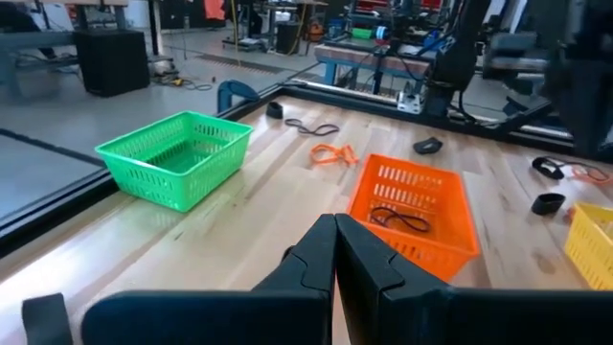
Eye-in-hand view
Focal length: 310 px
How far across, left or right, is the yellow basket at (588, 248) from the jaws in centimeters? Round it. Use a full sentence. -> Relative to the jaws, the side-to-side position of the yellow basket at (588, 248) is 27 cm right.
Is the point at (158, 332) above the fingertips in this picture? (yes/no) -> No.
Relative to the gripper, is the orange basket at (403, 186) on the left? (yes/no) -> no
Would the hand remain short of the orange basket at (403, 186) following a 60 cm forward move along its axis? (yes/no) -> no
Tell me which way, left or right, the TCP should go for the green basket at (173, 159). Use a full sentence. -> Measured against the claw, the green basket at (173, 159) lies left.
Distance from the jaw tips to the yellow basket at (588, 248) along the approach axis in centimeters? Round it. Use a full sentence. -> Only counting the approach direction, the yellow basket at (588, 248) is forward of the fingertip plane by 17 cm.
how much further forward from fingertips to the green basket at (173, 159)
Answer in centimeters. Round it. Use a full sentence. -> The axial distance from the jaws to the green basket at (173, 159) is 30 cm.
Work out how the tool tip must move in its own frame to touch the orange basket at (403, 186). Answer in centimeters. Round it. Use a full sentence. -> Measured from the fingertips in the gripper's own frame, the orange basket at (403, 186) lies 11 cm right, 9 cm down and 26 cm forward.
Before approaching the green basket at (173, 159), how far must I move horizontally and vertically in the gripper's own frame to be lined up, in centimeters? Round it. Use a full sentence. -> To center the green basket at (173, 159) on the tool axis, the gripper moves 19 cm left and 7 cm down.
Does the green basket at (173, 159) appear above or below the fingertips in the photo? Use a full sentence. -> The green basket at (173, 159) appears above the fingertips in the photo.
